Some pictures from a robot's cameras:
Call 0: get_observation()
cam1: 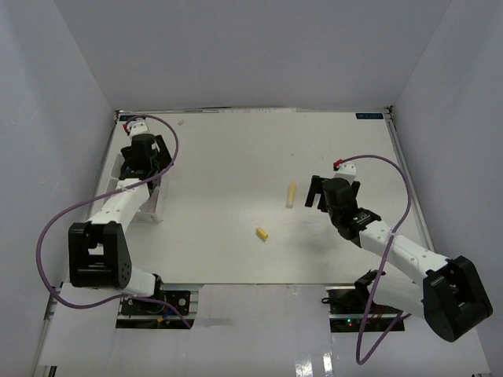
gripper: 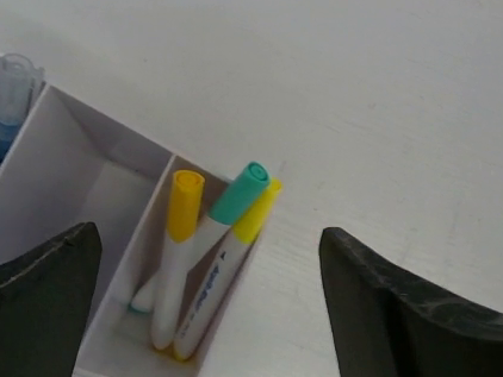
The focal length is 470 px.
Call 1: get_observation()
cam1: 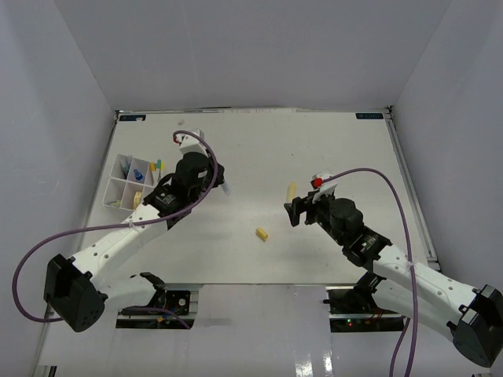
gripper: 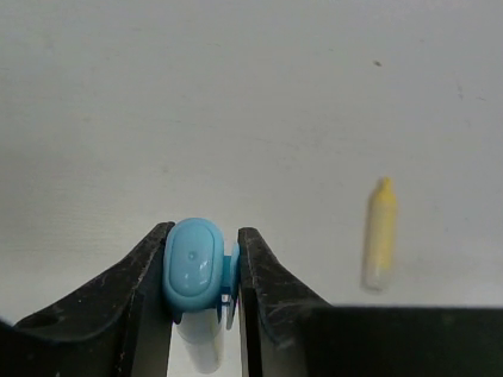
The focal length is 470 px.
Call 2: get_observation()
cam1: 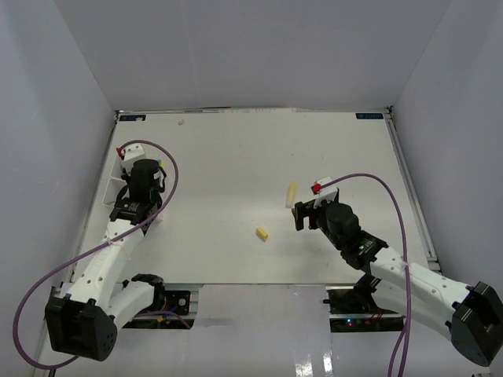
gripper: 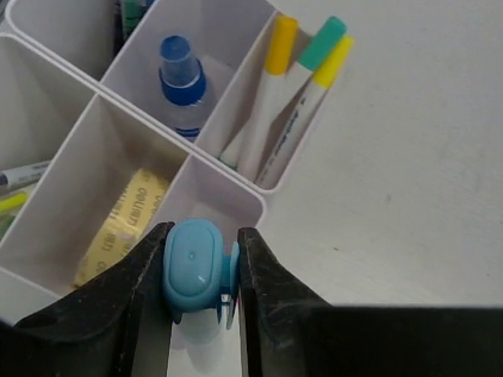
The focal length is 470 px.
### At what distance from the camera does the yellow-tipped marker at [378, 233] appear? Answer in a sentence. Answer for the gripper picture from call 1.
The z-distance from the camera to the yellow-tipped marker at [378, 233] is 0.426 m.

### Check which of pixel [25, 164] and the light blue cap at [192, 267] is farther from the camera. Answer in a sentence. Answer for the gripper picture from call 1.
Out of pixel [25, 164] and the light blue cap at [192, 267], the one further from the camera is pixel [25, 164].

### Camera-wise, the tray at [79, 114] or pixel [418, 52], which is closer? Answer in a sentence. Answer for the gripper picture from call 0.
Comparing the tray at [79, 114] and pixel [418, 52], the smaller distance from the camera belongs to the tray at [79, 114].

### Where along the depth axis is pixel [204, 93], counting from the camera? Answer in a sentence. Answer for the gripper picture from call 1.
The estimated depth of pixel [204, 93] from the camera is 0.390 m.

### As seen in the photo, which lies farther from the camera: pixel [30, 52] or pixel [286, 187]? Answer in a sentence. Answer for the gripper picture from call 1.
Of pixel [30, 52] and pixel [286, 187], the camera is farther from pixel [286, 187].

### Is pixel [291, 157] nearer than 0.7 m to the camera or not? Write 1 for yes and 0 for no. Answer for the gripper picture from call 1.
1

